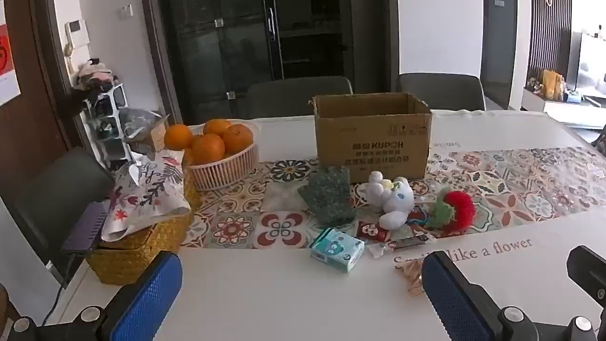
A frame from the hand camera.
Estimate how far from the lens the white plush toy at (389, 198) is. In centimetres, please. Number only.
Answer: 48.1
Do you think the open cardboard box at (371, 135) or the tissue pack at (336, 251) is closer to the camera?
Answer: tissue pack
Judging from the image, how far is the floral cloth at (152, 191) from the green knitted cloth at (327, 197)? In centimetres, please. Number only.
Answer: 29.8
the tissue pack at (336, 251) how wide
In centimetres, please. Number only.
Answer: 7.5
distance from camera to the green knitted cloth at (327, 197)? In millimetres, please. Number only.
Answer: 520
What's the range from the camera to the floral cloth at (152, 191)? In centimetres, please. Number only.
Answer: 38.9
